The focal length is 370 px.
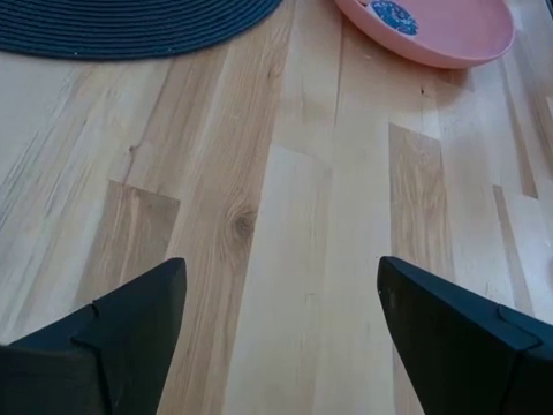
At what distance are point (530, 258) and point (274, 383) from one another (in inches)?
8.32

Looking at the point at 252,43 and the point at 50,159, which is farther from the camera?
the point at 252,43

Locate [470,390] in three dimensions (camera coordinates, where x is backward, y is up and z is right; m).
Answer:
(-0.071, -0.034, 0.036)

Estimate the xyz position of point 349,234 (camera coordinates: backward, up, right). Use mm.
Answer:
(-244, -18, 47)

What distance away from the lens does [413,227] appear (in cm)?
26.1

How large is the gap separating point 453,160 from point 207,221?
0.655 feet

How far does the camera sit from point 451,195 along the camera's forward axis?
0.284 metres

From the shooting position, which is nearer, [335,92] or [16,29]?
[16,29]

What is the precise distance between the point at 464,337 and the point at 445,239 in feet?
0.684

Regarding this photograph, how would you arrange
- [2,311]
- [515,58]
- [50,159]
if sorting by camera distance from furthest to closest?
1. [515,58]
2. [50,159]
3. [2,311]

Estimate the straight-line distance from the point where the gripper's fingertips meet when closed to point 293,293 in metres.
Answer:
0.115

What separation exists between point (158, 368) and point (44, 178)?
0.551 ft

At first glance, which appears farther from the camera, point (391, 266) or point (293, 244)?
point (293, 244)

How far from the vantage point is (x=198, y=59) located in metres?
0.262

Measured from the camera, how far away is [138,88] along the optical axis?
0.236 meters

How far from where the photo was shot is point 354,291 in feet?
0.761

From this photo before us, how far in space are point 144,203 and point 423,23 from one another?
320 mm

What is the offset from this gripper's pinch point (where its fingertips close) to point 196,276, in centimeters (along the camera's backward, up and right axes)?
(-9.7, -1.8, -4.8)

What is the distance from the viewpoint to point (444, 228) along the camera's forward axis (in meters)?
0.268

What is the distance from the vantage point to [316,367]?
0.676 ft

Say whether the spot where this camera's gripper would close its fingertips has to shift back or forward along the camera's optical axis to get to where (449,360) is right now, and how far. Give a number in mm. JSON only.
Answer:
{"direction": "back", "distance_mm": 33}

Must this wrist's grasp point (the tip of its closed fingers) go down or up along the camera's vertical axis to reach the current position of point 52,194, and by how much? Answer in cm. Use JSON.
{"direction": "up", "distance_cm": 2.8}

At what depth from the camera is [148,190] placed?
0.713 feet

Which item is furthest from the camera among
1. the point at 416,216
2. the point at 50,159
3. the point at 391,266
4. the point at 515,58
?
the point at 515,58

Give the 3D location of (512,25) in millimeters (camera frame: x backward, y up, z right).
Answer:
(-368, 171, 222)

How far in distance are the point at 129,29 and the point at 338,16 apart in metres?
0.186

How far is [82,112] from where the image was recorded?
220 millimetres
